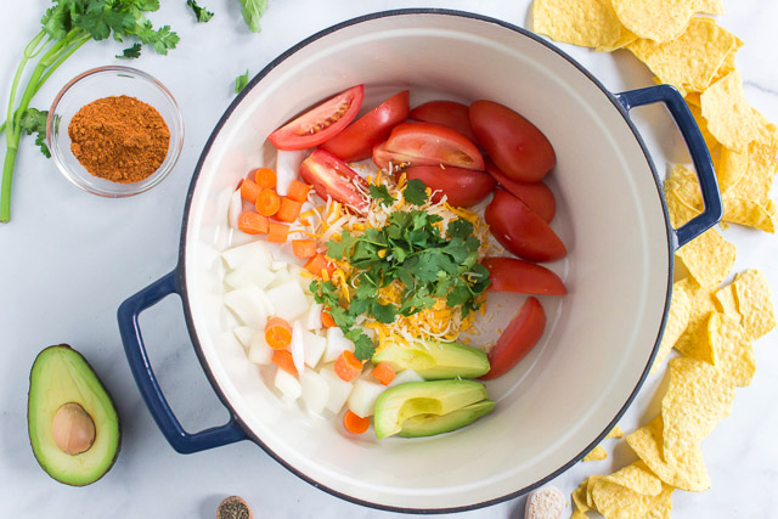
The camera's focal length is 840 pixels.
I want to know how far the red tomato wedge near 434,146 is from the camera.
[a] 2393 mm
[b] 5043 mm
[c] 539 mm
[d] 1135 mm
c
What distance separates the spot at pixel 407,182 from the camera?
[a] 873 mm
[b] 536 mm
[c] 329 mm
b
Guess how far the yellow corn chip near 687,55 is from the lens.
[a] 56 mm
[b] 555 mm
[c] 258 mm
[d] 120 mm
b
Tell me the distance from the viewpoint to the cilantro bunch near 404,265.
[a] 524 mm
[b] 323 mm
a
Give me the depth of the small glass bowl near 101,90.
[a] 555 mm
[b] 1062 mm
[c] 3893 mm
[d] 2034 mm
a
